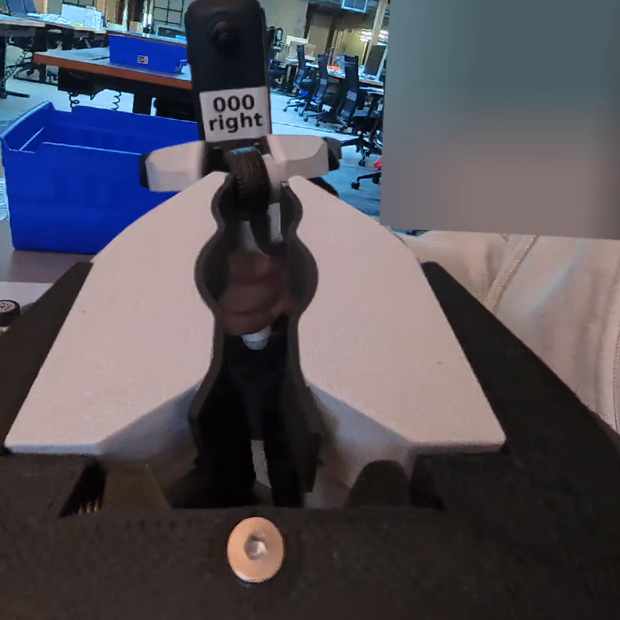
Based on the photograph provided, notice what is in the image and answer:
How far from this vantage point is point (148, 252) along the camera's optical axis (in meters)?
0.093

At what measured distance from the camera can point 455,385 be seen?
3.02 inches

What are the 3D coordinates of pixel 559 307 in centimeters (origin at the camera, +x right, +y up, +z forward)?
(11.2, 0.6, 24.0)

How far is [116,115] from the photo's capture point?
20.84 inches

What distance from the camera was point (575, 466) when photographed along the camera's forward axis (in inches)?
2.73

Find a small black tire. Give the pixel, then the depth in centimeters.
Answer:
(249, 181), 12.8 centimeters

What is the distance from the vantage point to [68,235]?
0.406 m

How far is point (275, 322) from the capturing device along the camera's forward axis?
270mm

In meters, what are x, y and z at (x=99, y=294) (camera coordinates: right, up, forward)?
(-0.038, 0.004, 0.084)

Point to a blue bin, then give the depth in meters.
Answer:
(70,183), 0.376 meters

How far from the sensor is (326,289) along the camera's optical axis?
89mm

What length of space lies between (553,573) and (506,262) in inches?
10.45

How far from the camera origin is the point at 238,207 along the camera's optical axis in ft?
0.428
